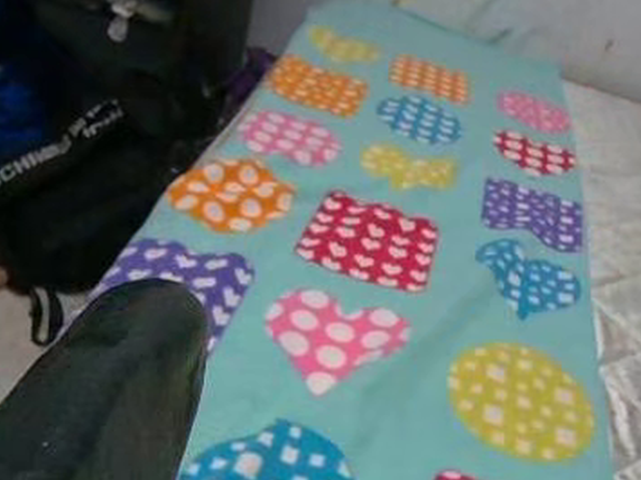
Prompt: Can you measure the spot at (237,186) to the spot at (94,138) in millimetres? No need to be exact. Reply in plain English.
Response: approx 508 mm

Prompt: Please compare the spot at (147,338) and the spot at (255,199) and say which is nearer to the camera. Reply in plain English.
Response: The spot at (147,338) is closer to the camera.

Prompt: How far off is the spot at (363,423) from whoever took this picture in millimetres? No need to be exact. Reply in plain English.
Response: I'd say 544 mm.

